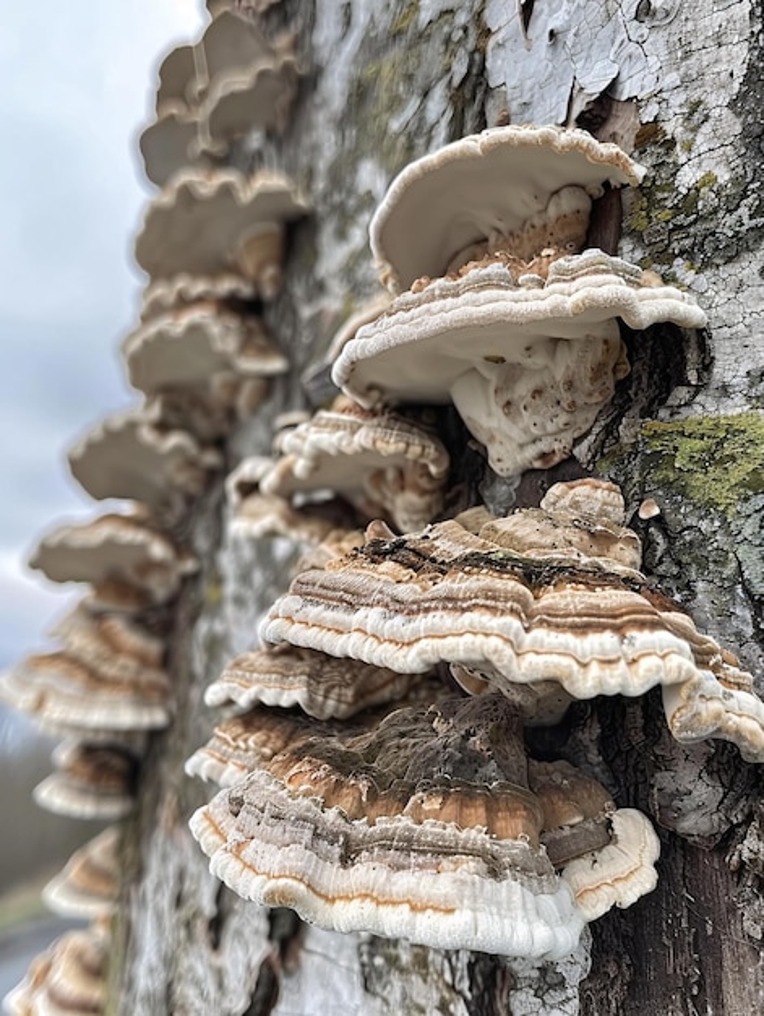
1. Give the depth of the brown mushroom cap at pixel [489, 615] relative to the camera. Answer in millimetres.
~238 millimetres.
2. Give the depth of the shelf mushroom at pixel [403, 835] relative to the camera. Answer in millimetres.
~253 millimetres.
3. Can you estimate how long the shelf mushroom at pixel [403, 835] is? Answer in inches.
~4.5 inches.
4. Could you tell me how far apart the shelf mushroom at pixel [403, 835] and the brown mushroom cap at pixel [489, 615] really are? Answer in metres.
~0.061 metres.
